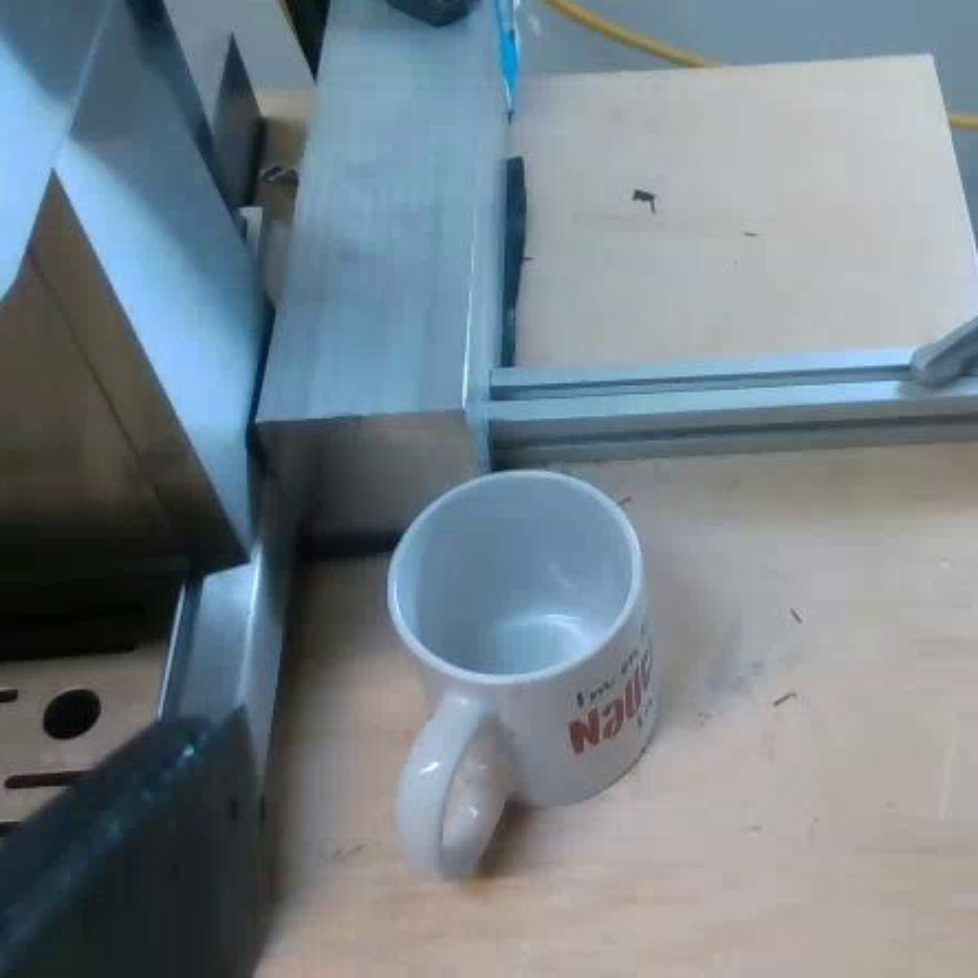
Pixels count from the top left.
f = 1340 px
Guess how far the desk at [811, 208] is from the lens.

66.0 cm

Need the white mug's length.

11.5 cm

